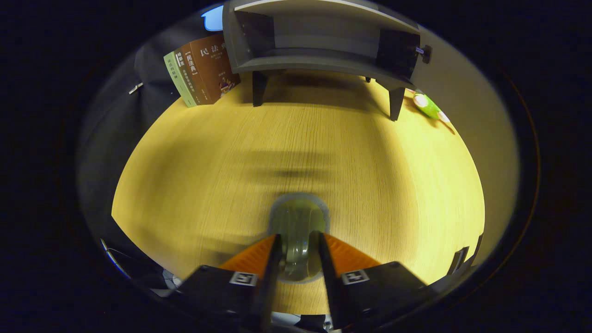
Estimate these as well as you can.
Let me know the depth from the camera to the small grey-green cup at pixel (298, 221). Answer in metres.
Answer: 0.156 m
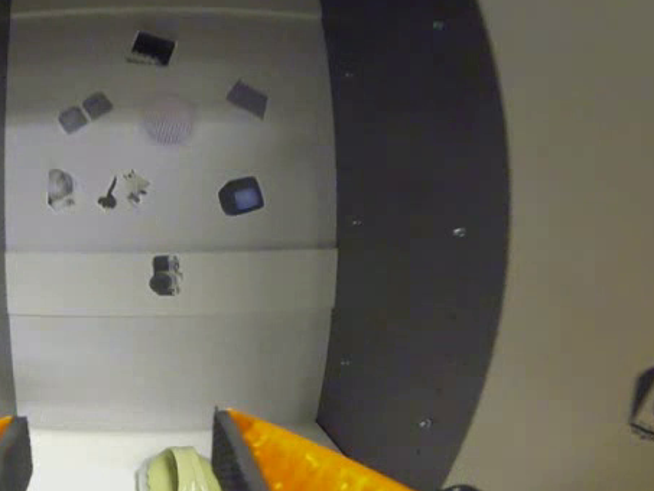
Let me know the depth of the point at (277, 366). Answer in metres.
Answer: 0.513 m
